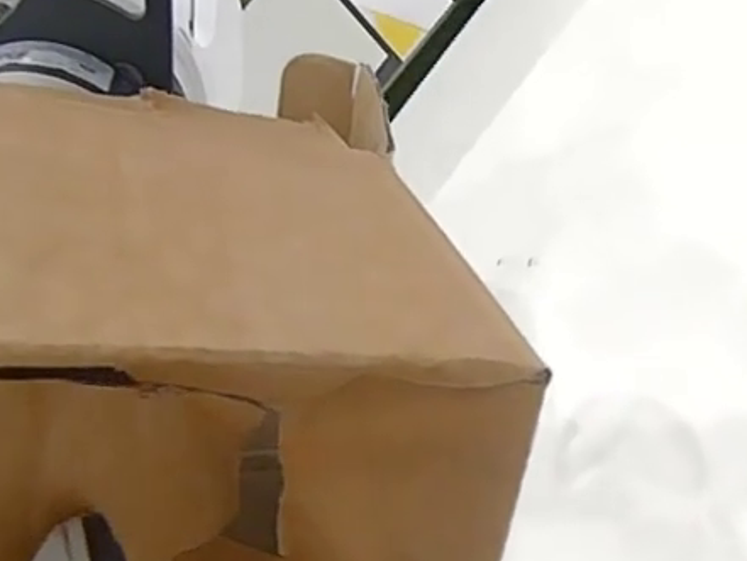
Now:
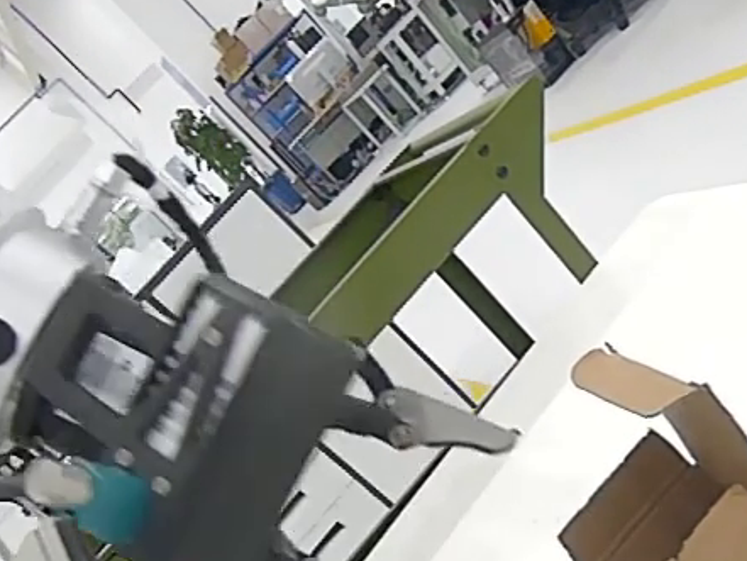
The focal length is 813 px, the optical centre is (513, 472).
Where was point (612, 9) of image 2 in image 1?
out of view
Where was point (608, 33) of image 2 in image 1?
out of view
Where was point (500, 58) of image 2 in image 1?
out of view
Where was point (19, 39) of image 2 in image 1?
out of view
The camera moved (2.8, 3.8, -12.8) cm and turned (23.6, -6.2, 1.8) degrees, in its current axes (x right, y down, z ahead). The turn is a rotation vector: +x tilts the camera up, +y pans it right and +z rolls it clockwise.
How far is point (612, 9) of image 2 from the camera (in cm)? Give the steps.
In image 1: out of view, so can't triangulate
Depth by eye ≈ 441.3 cm
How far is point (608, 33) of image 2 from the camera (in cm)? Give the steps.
In image 1: out of view, so can't triangulate
Depth by eye ≈ 457.1 cm
